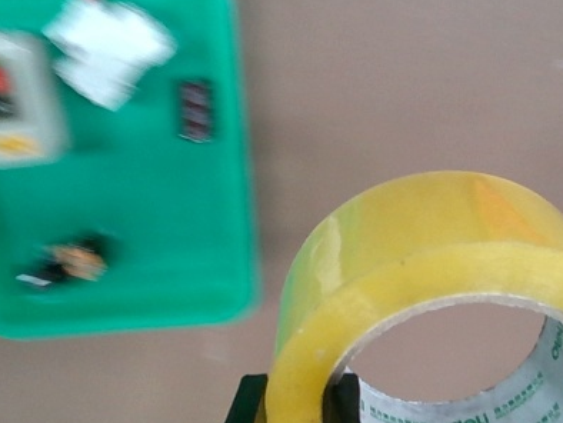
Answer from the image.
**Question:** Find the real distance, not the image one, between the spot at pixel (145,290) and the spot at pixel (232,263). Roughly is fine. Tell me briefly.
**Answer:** Approximately 93 mm.

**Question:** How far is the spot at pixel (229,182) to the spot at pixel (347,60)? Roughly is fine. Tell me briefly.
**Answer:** Around 155 mm.

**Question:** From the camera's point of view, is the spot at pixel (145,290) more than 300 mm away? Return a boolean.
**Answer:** True

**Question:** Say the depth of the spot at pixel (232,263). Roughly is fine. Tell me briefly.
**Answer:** 558 mm.

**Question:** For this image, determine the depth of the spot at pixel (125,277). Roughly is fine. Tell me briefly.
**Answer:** Somewhere near 566 mm.

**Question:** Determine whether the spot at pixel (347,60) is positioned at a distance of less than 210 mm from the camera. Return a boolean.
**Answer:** False

